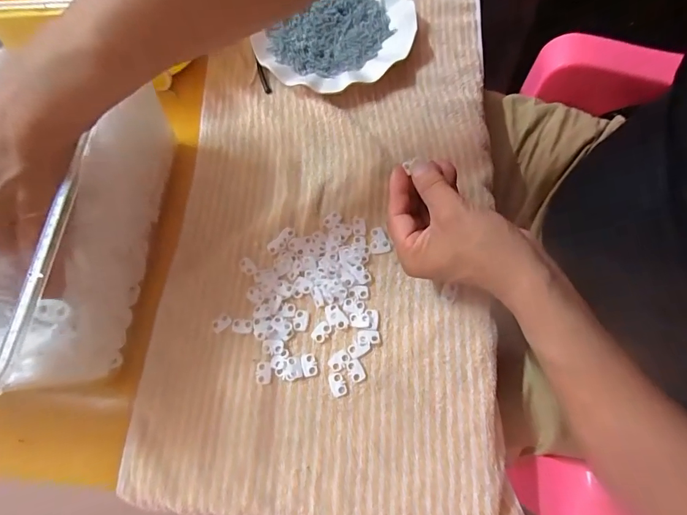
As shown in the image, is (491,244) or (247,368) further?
(247,368)

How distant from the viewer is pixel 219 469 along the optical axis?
0.309 meters

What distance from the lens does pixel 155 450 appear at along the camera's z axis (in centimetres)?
31.5

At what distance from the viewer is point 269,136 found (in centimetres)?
42.4

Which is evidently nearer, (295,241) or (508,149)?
(295,241)

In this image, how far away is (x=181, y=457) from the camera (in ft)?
1.027

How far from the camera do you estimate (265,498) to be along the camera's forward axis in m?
0.300

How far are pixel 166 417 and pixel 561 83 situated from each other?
537 mm

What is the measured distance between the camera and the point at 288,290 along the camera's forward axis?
356 millimetres

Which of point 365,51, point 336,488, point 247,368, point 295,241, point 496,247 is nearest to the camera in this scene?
point 496,247

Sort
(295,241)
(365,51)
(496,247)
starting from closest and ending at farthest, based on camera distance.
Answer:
1. (496,247)
2. (295,241)
3. (365,51)

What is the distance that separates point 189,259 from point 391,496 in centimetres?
26.8

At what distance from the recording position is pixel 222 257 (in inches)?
14.82

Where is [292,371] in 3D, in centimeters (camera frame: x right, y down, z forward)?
(-4.2, 9.5, 33.0)

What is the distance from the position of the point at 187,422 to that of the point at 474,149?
14.40 inches

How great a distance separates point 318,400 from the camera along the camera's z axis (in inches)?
12.73

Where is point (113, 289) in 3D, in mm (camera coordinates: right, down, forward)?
(-185, 25, 318)

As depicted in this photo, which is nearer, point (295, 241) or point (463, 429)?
point (463, 429)

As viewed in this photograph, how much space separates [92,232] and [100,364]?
0.354 feet

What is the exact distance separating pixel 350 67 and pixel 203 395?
1.214 ft

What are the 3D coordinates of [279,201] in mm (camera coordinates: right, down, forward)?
(-64, -56, 401)

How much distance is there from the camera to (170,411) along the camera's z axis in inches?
12.85

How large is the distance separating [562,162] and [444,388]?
0.300 meters
